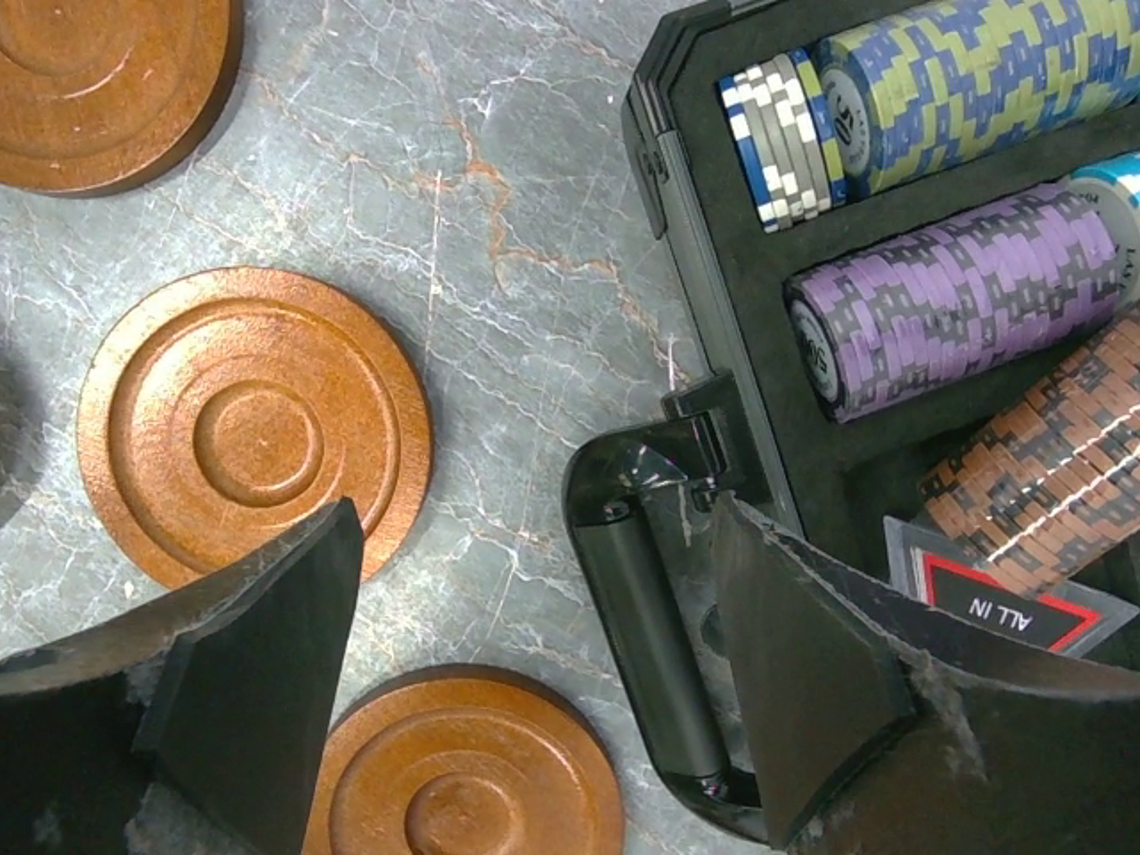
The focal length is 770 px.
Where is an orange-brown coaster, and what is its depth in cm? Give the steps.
Position in the image: (255, 417)
Opposite edges: (77, 433), (427, 417)
Size in pixels = √((427 − 77)² + (433 − 417)²) = 350 px
Actual size ≈ 10.9 cm
Distance = focal length × actual size ÷ size in pixels = 770 × 10.9 ÷ 350 = 24.0 cm
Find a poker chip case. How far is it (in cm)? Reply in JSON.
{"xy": [749, 444], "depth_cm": 20.2}
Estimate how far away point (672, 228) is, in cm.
21.1
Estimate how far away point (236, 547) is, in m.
0.245
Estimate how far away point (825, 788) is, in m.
0.090
